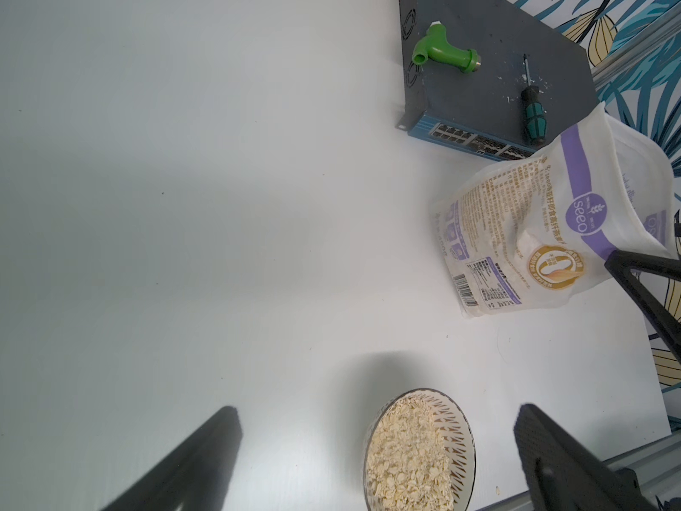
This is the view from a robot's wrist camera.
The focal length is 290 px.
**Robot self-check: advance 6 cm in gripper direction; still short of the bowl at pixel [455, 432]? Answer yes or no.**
yes

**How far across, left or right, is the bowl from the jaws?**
Estimate: 7.7 cm right.

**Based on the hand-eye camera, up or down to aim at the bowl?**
Should be down.

